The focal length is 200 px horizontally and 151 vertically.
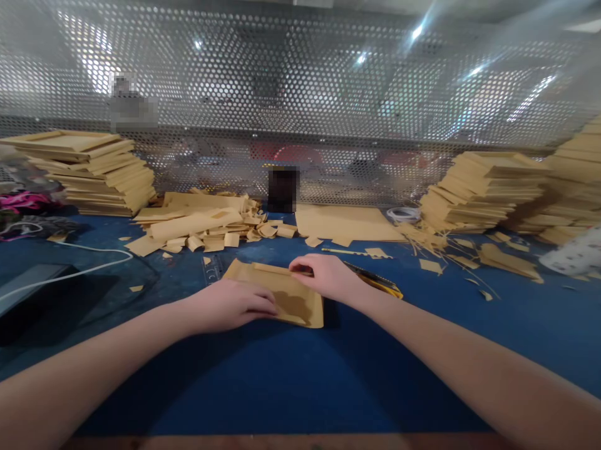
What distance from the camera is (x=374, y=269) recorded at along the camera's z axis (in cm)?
43.4

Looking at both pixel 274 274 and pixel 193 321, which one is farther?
pixel 274 274

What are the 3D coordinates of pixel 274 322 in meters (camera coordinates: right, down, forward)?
(-0.039, 0.192, 0.289)

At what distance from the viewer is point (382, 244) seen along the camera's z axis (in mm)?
512

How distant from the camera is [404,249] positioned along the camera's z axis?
50.4 cm

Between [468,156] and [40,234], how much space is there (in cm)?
99.0

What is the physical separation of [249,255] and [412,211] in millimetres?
555

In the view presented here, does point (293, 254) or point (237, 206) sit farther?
point (237, 206)

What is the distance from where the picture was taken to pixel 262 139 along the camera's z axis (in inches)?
18.51

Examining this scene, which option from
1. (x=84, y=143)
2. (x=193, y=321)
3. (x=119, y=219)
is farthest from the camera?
(x=119, y=219)

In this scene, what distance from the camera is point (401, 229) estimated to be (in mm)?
586

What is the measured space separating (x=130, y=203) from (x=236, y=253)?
0.32m

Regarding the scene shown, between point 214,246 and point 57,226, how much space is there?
1.171 feet

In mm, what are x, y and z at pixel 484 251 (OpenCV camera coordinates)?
(434, 85, 528)

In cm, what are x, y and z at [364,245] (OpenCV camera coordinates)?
(15.1, 6.4, 49.5)

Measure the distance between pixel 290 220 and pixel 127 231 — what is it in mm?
411

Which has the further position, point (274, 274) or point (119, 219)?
point (119, 219)

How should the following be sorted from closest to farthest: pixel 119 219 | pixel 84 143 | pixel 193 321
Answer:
pixel 193 321 → pixel 84 143 → pixel 119 219

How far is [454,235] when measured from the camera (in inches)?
23.31

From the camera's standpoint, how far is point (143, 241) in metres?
0.39

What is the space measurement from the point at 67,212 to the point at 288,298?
24.98 inches

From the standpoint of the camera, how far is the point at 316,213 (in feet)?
1.90

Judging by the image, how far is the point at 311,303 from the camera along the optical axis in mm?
331
